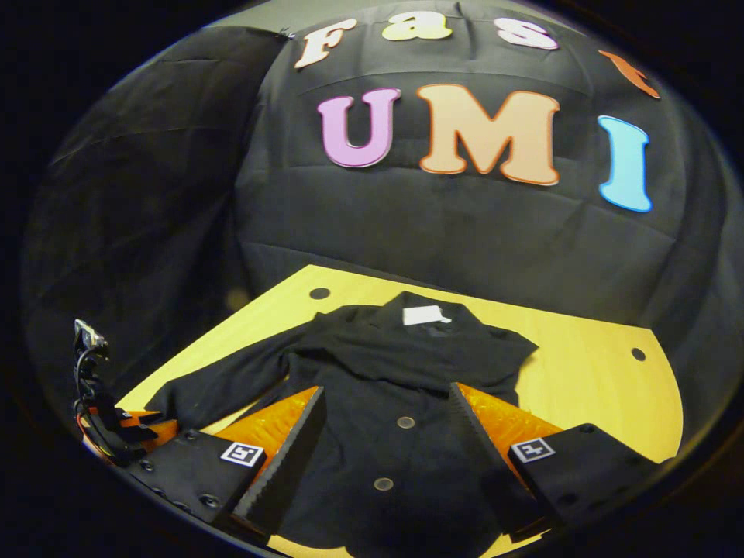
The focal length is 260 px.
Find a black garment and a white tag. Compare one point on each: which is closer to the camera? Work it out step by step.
Black garment: pixel (384, 363), depth ≈ 33.3 cm
White tag: pixel (421, 315), depth ≈ 51.5 cm
Compare the depths: 33.3 < 51.5
Closer to the camera: black garment
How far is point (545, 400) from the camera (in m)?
0.31
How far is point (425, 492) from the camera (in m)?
0.20
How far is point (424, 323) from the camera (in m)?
0.49
